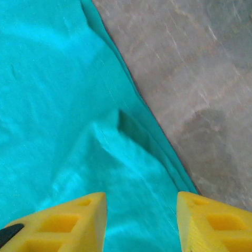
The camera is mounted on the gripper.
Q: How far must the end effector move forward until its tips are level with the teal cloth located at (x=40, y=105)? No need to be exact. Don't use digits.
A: nine centimetres
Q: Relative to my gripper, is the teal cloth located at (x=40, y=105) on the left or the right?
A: left
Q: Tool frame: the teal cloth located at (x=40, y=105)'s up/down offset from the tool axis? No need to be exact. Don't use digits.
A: up: one centimetre
